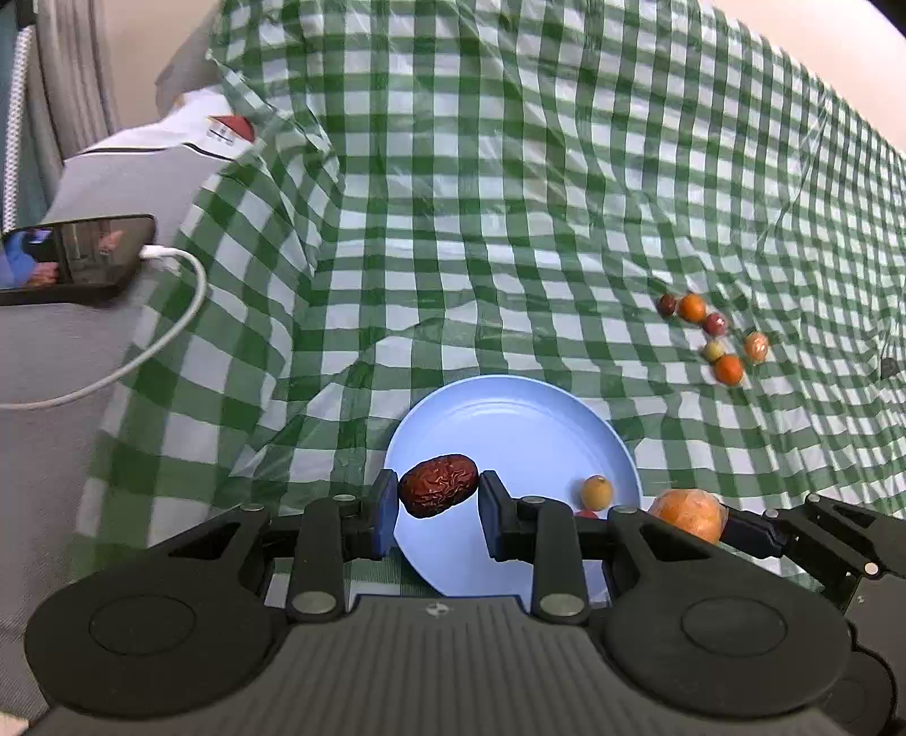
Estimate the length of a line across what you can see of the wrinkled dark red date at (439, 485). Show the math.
Physical size ≈ 1.8 cm
Edges: (426, 460), (450, 507)
Size in pixels = √((450 − 426)² + (507 − 460)²) = 53 px
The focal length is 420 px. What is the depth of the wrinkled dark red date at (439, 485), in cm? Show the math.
Distance = focal length × physical size / size in pixels = 420 × 1.8 / 53 = 14.3 cm
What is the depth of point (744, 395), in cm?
40.3
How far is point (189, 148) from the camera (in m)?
0.299
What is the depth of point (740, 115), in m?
0.468
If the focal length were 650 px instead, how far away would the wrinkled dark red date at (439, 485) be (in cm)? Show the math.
Distance = focal length × physical size / size in pixels = 650 × 1.8 / 53 = 22.1 cm
